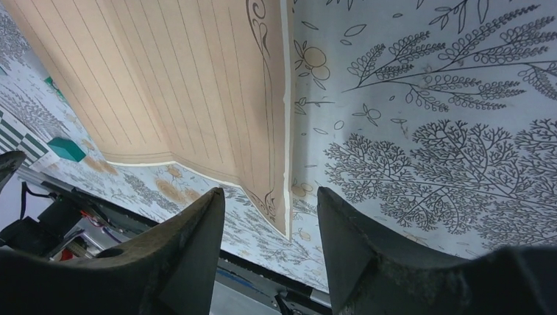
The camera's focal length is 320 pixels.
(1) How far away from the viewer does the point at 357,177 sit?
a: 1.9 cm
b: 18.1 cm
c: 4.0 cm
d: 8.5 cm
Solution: b
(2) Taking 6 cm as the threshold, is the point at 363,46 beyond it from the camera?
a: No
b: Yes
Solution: b
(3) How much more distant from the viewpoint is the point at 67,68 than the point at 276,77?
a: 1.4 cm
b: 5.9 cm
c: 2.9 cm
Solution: b
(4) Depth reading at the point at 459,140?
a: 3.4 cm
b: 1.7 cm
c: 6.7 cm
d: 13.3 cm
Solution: d
